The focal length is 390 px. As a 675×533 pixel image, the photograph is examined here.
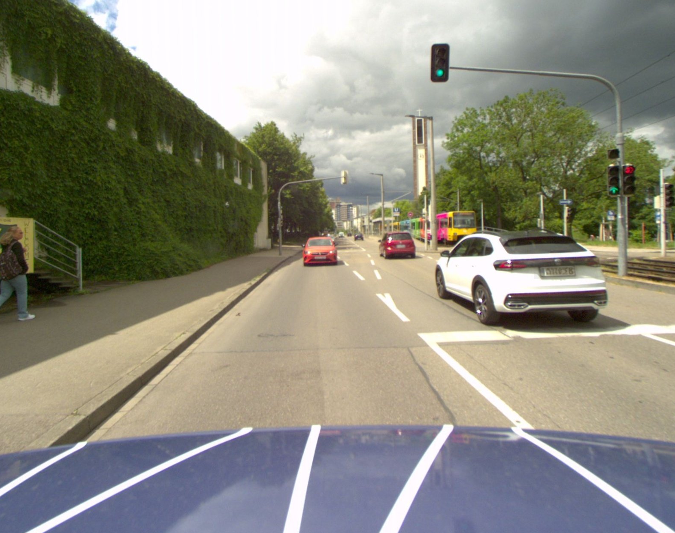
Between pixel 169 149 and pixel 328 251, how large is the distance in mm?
9170

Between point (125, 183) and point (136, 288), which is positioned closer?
point (136, 288)

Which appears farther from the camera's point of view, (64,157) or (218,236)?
(218,236)

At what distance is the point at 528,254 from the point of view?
5516 millimetres

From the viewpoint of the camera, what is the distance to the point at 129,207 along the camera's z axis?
1342cm

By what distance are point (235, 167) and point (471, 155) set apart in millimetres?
31748

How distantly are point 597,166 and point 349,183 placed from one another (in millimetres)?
31693

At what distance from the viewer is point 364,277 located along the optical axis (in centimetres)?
1473

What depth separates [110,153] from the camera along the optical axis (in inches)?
487

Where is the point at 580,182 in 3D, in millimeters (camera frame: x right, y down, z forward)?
(25886, -9213, 42756)

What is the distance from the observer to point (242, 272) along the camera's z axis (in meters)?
16.8

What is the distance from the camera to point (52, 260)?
10.3m

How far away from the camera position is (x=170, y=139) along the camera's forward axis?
17.1 m

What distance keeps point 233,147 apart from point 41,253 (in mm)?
17573

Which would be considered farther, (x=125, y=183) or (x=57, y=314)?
(x=125, y=183)

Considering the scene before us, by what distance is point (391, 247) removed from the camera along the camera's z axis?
2110 centimetres

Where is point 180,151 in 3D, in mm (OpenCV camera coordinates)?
(-7682, -5575, 18071)

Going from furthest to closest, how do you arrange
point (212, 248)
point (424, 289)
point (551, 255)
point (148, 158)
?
1. point (212, 248)
2. point (148, 158)
3. point (424, 289)
4. point (551, 255)

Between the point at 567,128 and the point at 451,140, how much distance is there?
12.6 meters

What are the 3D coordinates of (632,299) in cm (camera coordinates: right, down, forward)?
(348, 37, 491)

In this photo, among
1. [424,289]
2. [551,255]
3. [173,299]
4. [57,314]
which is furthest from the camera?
[424,289]

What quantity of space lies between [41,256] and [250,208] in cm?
1973

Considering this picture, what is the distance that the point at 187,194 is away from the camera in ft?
59.3
